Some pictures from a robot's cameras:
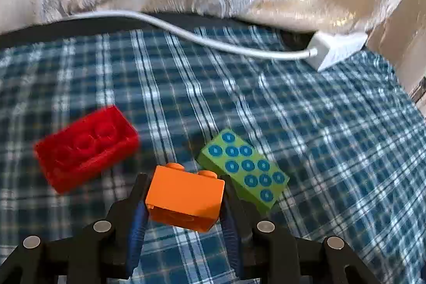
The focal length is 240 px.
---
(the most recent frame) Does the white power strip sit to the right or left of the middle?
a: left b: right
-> b
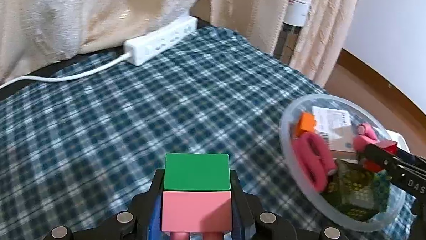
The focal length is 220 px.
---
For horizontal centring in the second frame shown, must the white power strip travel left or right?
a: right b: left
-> a
